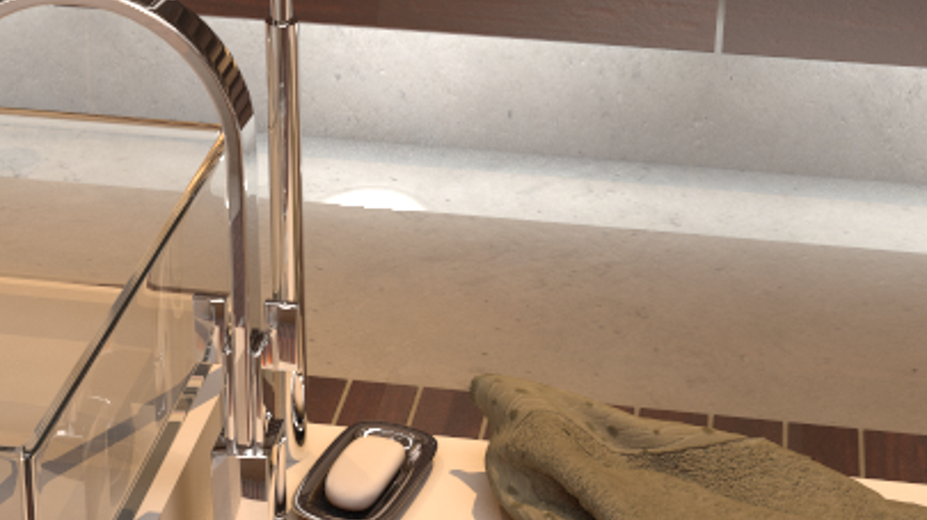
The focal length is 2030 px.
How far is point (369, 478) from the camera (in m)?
1.18
